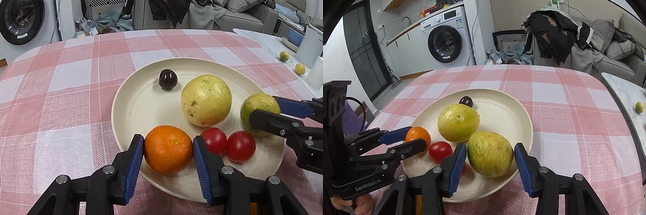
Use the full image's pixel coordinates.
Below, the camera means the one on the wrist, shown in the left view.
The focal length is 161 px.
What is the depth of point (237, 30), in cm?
77.9
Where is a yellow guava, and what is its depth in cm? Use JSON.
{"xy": [206, 100], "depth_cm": 14.0}
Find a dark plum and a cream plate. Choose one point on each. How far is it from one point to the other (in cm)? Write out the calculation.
Dark plum: at (168, 79), depth: about 20.1 cm
Cream plate: at (136, 101), depth: about 18.5 cm
Gap in the image plane: about 4.6 cm
Depth gap = 20.1 - 18.5 = 1.6 cm
Straight-line distance = sqrt(gap in the image plane^2 + depth gap^2) = sqrt(4.6^2 + 1.6^2) = 4.9 cm
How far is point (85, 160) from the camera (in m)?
0.132
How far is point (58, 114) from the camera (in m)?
0.166
